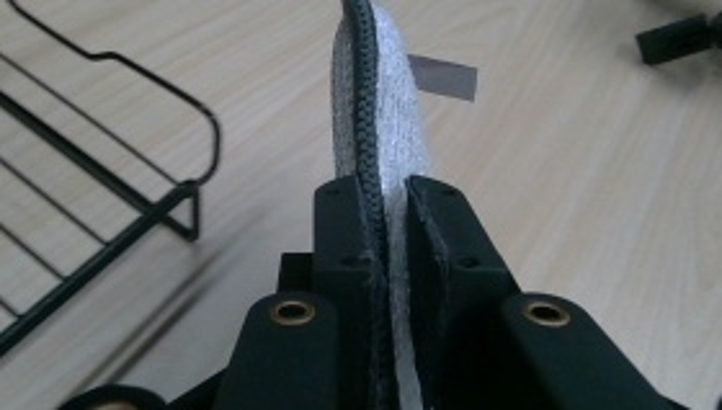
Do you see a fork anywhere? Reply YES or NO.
NO
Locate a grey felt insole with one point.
[380, 122]
